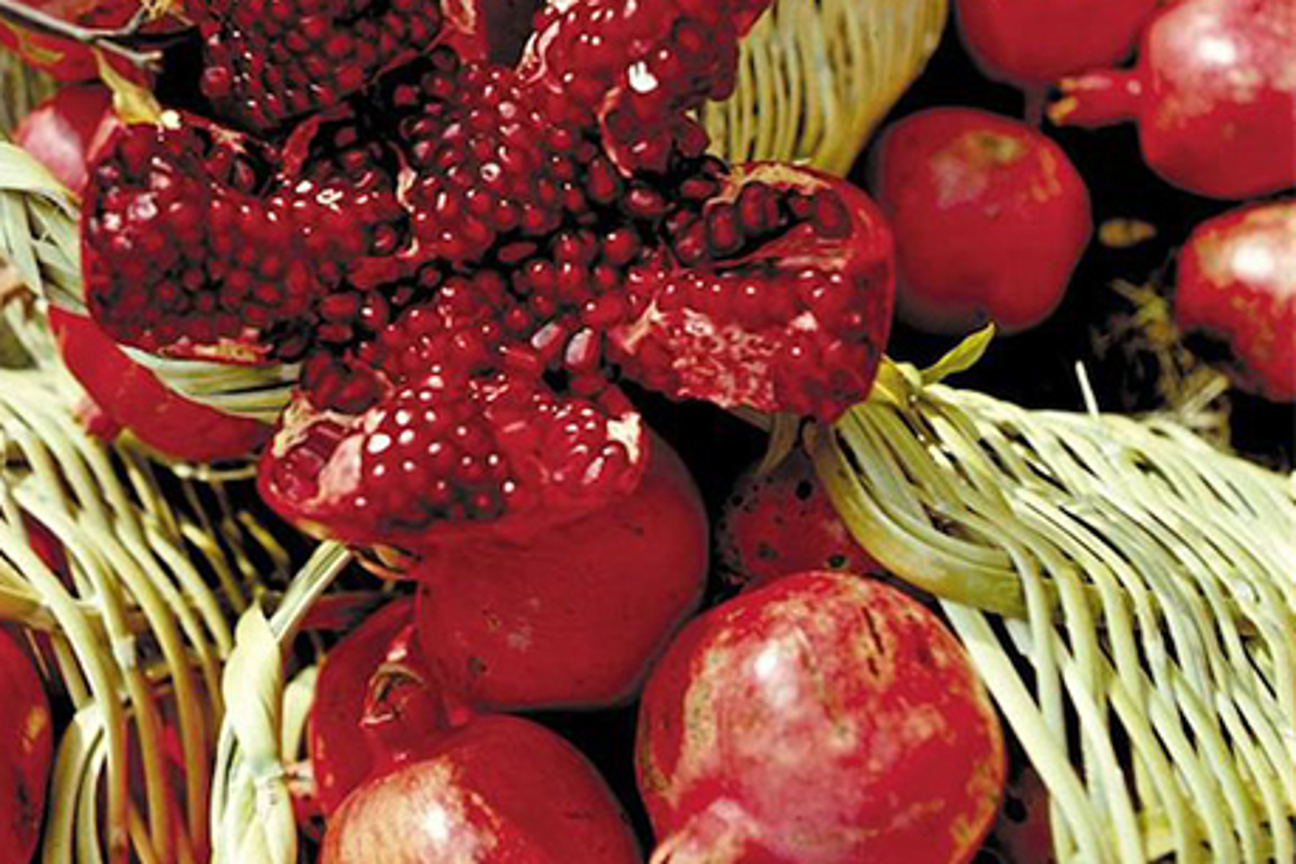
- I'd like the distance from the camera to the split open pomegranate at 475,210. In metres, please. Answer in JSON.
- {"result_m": 0.668}
